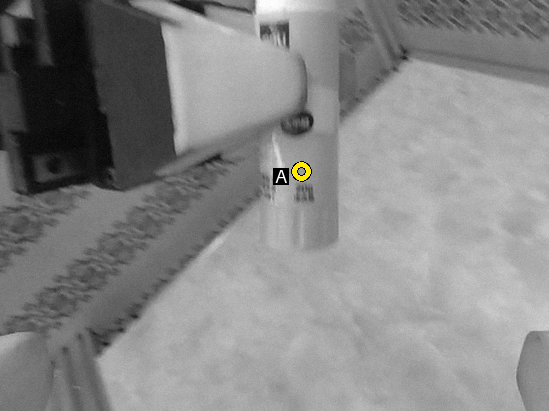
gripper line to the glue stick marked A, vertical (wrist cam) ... up: 13 millimetres
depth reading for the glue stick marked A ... 140 millimetres
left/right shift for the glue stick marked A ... right: 5 millimetres
